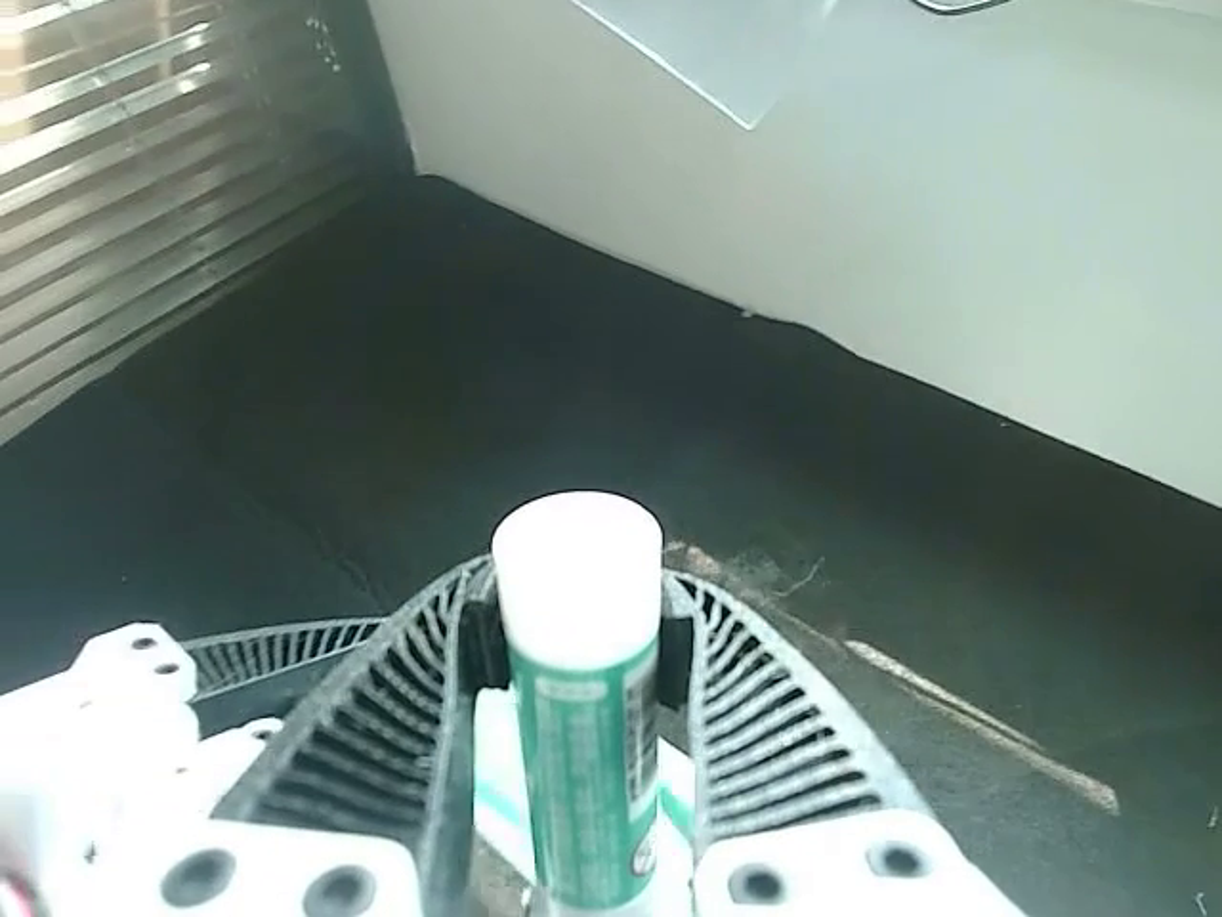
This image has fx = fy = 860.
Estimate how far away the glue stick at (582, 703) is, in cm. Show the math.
True size ≈ 2.0 cm
Edge pixels: (518, 703), (653, 703)
Size in pixels = 653 − 518 = 135 px
Distance = focal length × true size ÷ size in pixels = 860 × 2.0 ÷ 135 = 12.7 cm
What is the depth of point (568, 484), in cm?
52.2
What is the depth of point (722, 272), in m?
0.592
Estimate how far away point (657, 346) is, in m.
0.601
